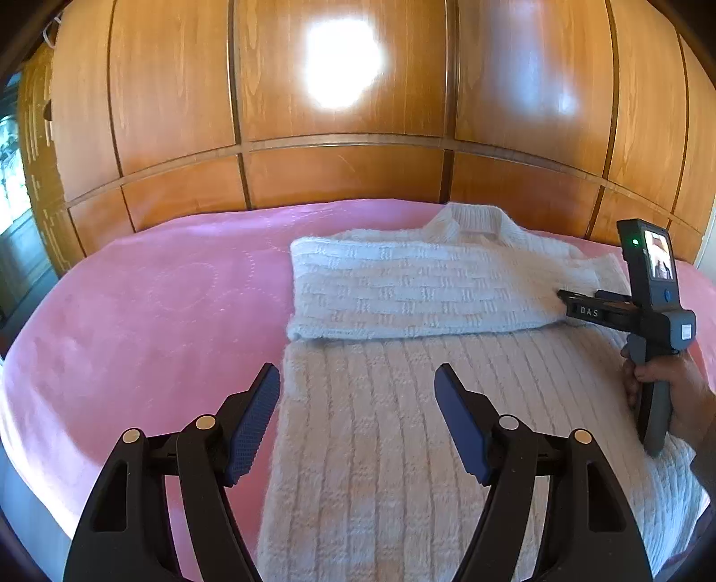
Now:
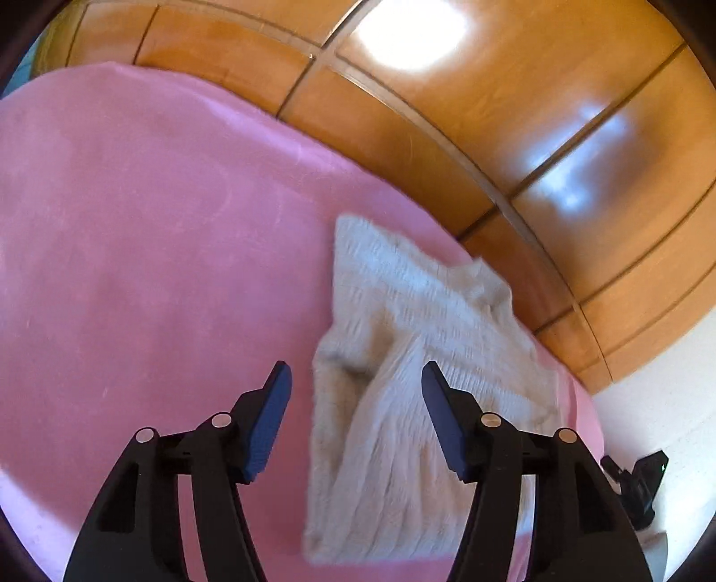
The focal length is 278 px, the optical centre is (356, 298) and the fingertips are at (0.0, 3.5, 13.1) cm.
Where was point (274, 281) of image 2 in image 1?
[251, 308]
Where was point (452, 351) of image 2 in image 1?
[421, 288]
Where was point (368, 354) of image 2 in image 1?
[326, 323]
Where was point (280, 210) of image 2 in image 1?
[253, 265]
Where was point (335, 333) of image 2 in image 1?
[296, 319]
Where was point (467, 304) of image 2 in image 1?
[433, 244]
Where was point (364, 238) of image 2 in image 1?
[308, 248]
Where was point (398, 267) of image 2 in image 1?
[348, 253]
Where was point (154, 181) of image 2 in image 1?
[168, 291]
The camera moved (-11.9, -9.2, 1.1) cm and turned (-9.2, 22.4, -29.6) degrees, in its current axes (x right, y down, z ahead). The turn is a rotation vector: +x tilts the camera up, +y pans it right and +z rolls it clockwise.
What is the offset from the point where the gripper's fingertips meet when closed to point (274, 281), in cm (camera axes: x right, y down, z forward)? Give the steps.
In image 1: (251, 308)
Lens distortion: small
Corrected for the turn = (251, 308) rotated by (9.2, -22.4, 29.6) degrees = (122, 158)
Parallax in x = 122 − 274 = -152 px
Pixels from centre = 122 − 356 = -234 px
Depth = (focal length × move right − pixels from centre × move ahead) / parallax = (278 × (-11.9) − (-234) × 1.1) / (-152) = (-3308.2 − (-257.4)) / (-152) = -3050.8 / (-152) = 20.1 cm
Right of the camera ≈ -6.2 cm
Down from the camera ≈ -1.2 cm
From the fingertips = (right, down, depth) − fingertips = (-6.2, -1.2, 20.1) − (0.0, 3.5, 13.1) = (-6.2, -4.7, 7.0) cm
Between the fingers? no
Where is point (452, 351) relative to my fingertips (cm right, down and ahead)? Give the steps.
In image 1: (421, 288)
Lens distortion: small
Corrected for the turn = (421, 288) rotated by (9.2, -22.4, 29.6) degrees = (323, 250)
Parallax in x = 323 − 452 = -129 px
Pixels from centre = 323 − 356 = -33 px
Depth = (focal length × move right − pixels from centre × move ahead) / parallax = (278 × (-11.9) − (-33) × 1.1) / (-129) = (-3308.2 − (-36.3)) / (-129) = -3271.9 / (-129) = 25.4 cm
Right of the camera ≈ 9.2 cm
Down from the camera ≈ 5.1 cm
From the fingertips = (right, down, depth) − fingertips = (9.2, 5.1, 25.4) − (0.0, 3.5, 13.1) = (9.2, 1.6, 12.3) cm
Between the fingers? no
